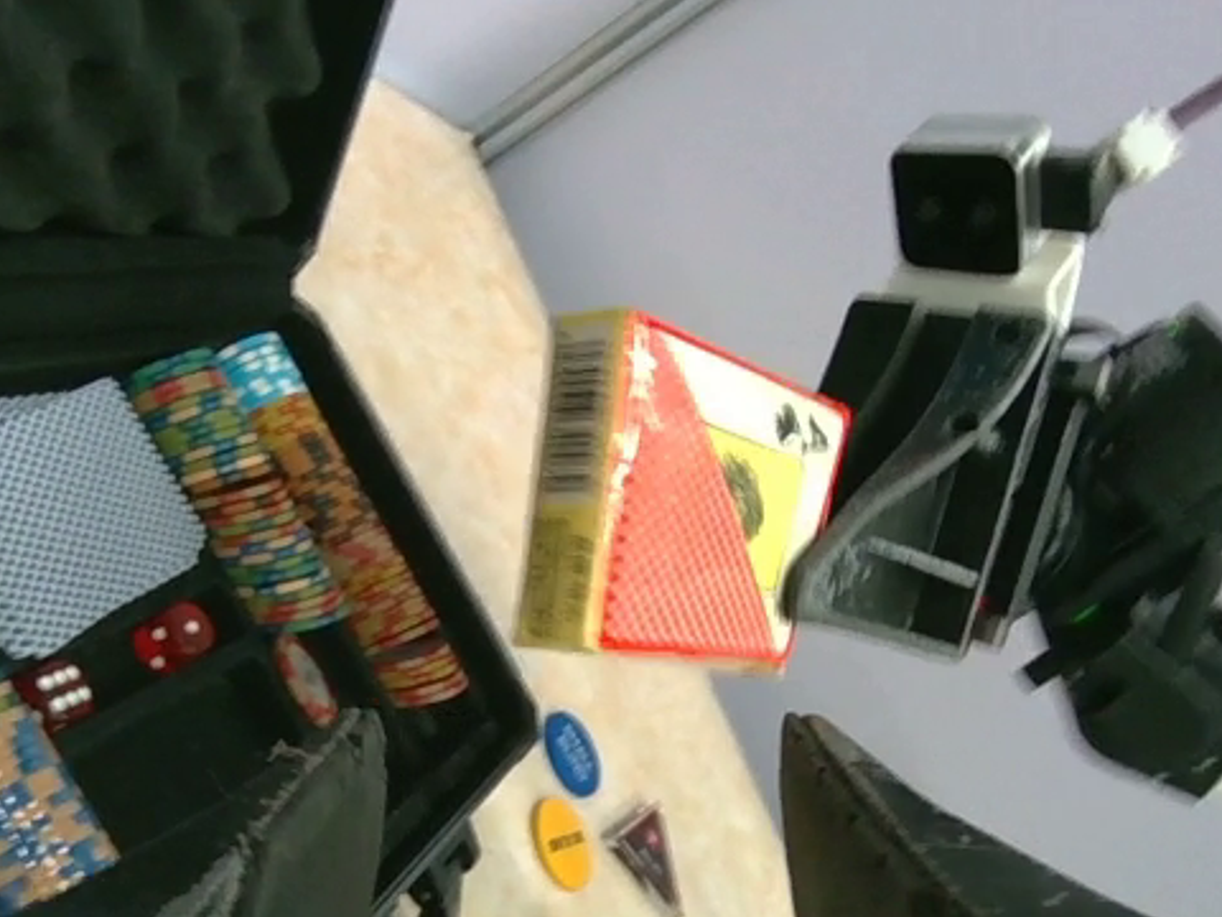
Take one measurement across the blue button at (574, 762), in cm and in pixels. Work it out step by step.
Real span ≈ 4.8 cm
Opposite edges: (558, 712), (586, 796)
Span in pixels = √((586 - 558)² + (796 - 712)²) = 89 px
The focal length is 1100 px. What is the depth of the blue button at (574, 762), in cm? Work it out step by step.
Distance from the camera = focal length · real span / span in pixels = 1100 · 4.8 / 89 = 59.3 cm
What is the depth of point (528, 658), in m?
0.607
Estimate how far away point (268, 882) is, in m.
0.090
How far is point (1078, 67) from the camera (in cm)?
76.7
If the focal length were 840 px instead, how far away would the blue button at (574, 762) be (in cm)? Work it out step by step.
Distance from the camera = focal length · real span / span in pixels = 840 · 4.8 / 89 = 45.3 cm
